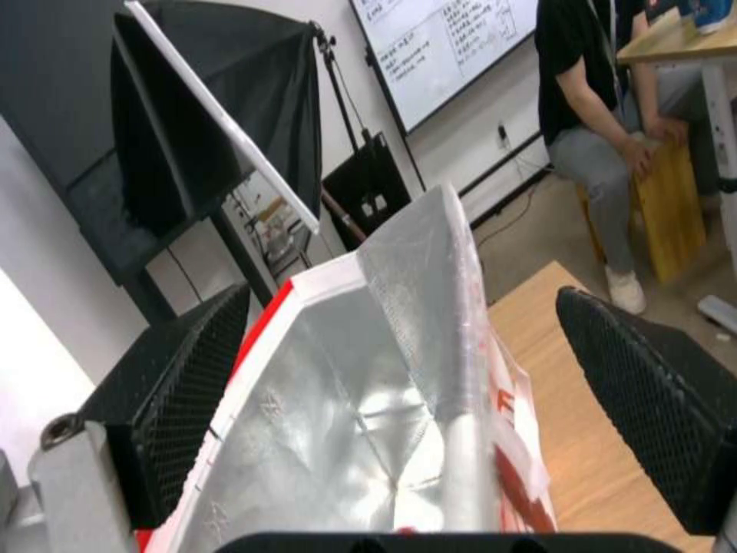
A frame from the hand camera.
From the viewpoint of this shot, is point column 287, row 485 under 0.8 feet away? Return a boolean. False
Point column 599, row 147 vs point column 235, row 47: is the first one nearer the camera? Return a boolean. False
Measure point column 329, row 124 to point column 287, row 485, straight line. 7.5 feet
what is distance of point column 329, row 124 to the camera 8.1 feet
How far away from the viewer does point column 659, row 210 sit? 4.7 feet
